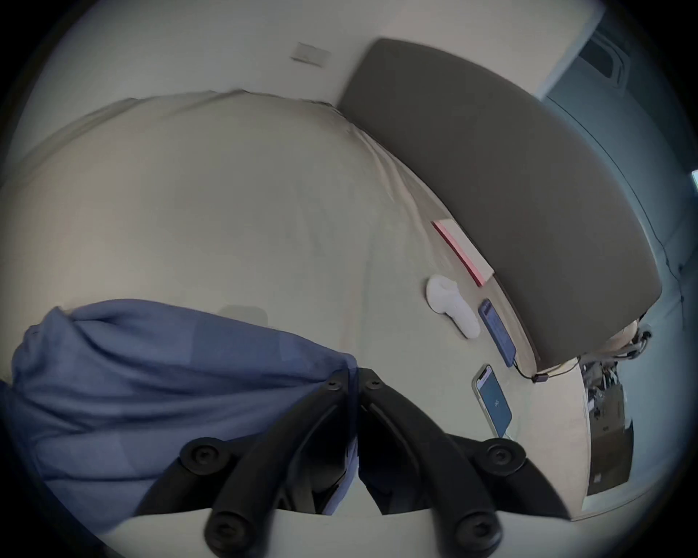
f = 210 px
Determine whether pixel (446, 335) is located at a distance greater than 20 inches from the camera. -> nope
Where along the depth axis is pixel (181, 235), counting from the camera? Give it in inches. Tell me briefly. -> Roughly 7.0 inches from the viewpoint.
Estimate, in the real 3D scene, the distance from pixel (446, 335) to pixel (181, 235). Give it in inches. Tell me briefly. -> Estimated: 14.9 inches.
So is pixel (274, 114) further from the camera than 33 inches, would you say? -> nope
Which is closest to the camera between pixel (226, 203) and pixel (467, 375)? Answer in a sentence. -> Pixel (226, 203) sits closer.
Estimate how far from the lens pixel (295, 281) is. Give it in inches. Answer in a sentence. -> The camera is 8.6 inches from pixel (295, 281).
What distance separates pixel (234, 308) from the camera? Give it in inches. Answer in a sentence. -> The depth is 6.8 inches.
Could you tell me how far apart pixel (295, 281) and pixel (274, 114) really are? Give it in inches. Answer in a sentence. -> The distance is about 21.5 inches.
